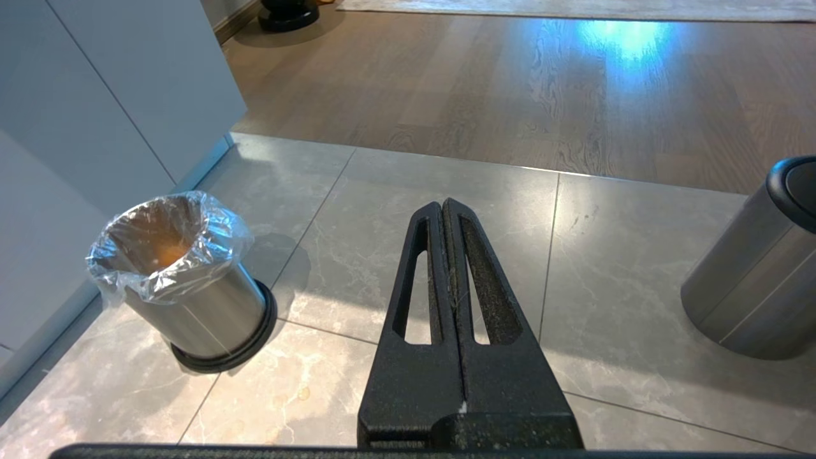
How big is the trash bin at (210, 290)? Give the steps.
True span ≈ 35.3 cm
Opposite edges: (116, 216), (268, 336)
Span in the image = sqrt((268 - 116)^2 + (336 - 216)^2) = 194 px
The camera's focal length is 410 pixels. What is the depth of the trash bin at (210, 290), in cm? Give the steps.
Depth = focal length * true span / span in the image = 410 * 35.3 / 194 = 74.6 cm
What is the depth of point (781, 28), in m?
1.45
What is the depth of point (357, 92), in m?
1.42
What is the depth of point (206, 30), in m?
1.01
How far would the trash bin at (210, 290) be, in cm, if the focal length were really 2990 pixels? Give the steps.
Depth = focal length * true span / span in the image = 2990 * 35.3 / 194 = 544.1 cm
